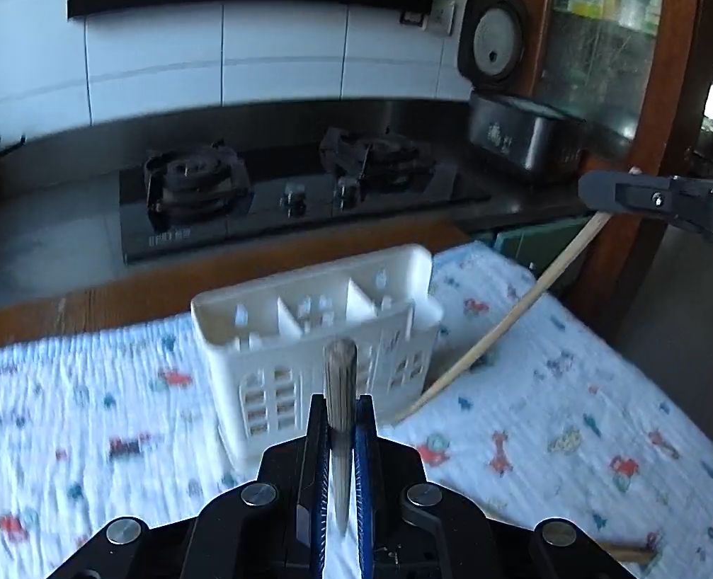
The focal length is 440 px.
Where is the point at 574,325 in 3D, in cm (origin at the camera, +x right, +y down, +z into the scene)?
(29.9, 4.8, 54.5)

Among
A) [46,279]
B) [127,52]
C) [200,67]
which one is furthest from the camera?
[200,67]

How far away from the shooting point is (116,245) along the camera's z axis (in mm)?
633

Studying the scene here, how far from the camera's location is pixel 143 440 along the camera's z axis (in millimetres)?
345

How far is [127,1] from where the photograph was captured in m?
0.680

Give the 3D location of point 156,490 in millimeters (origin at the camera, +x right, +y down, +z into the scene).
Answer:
(-165, 167, 307)

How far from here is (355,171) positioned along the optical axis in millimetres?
935

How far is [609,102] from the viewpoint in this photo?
1010 millimetres

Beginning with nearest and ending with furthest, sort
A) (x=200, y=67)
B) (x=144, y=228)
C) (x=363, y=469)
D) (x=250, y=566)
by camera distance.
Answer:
(x=250, y=566) < (x=363, y=469) < (x=144, y=228) < (x=200, y=67)

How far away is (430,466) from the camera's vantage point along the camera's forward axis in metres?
0.356

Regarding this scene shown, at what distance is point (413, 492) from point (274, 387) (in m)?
0.225

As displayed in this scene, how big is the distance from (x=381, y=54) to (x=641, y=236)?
0.878 metres

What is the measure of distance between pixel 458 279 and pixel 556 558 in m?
0.564

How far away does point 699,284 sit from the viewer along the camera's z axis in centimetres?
225.1

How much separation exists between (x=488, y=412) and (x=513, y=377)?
0.066 metres

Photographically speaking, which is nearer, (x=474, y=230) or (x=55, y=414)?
(x=55, y=414)

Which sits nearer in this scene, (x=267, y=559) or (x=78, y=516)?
(x=267, y=559)

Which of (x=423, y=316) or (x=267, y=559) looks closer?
(x=267, y=559)

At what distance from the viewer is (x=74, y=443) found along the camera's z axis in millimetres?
327

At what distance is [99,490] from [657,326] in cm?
231.9

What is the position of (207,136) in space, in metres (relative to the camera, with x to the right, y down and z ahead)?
(-0.365, -0.379, 0.986)

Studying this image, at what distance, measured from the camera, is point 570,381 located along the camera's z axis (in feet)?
1.494

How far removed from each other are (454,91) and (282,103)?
583mm
